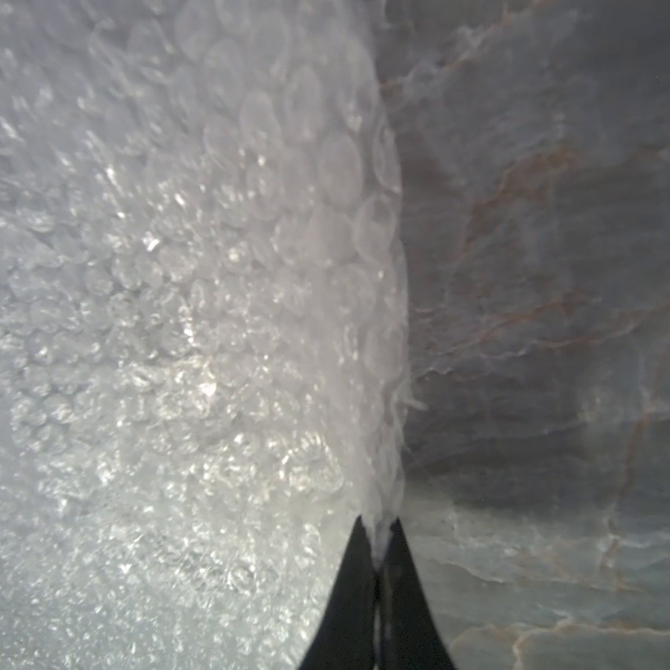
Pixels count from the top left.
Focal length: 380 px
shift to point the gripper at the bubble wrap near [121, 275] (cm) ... left by 7, then up by 5
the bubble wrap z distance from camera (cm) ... 10
